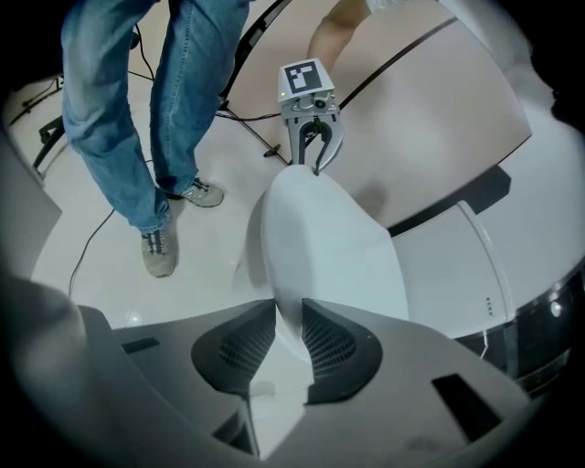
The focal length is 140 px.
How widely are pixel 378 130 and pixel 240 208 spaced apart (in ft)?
3.086

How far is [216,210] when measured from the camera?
56.1 centimetres

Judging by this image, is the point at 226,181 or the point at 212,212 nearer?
the point at 212,212

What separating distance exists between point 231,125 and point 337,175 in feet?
3.037

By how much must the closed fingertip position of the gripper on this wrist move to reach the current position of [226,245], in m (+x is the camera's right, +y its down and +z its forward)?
(-0.241, 0.002, 0.422)

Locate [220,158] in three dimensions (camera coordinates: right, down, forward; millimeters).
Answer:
(-388, -424, 698)

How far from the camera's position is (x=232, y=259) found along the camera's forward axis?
1.708 feet

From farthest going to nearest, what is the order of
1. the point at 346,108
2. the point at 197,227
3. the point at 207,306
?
the point at 346,108 → the point at 197,227 → the point at 207,306

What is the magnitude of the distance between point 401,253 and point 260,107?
129.9 centimetres

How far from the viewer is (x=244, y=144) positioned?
0.887m

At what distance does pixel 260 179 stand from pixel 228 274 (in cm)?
60.4

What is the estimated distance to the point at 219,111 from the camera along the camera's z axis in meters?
0.891

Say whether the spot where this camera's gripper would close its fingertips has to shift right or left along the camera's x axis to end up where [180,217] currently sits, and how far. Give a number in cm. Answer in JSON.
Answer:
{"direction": "left", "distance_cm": 40.8}

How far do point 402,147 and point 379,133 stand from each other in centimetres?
16.6

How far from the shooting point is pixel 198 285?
40.5 centimetres

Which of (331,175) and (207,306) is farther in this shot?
(331,175)

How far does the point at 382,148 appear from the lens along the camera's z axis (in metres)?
0.690

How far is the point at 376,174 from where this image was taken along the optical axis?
2.610ft

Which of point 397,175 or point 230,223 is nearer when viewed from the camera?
point 230,223

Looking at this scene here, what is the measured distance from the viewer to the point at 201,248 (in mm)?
463

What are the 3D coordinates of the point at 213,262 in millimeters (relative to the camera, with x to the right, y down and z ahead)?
(-276, 115, 469)

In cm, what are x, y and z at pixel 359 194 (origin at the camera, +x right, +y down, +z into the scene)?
(52.6, -27.5, 92.4)

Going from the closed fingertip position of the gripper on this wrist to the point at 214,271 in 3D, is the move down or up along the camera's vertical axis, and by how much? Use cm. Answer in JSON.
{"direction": "down", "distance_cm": 9.3}

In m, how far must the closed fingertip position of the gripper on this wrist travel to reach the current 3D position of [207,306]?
0.435

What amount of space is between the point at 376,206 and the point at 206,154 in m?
1.161

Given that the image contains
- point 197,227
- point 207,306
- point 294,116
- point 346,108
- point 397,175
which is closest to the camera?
point 294,116

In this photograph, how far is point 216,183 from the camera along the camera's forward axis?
0.617 meters
